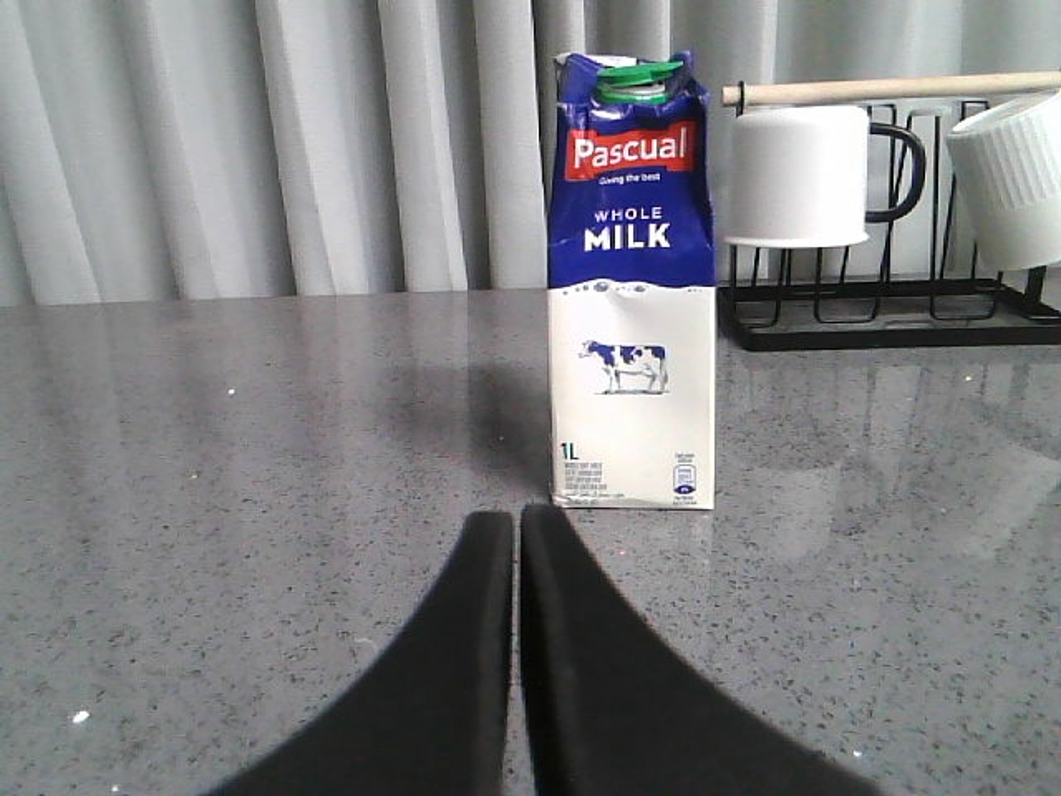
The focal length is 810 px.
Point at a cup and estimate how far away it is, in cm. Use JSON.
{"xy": [801, 169], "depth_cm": 52.6}
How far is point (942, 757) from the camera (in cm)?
24.2
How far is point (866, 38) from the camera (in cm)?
72.8
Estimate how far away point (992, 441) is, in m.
0.436
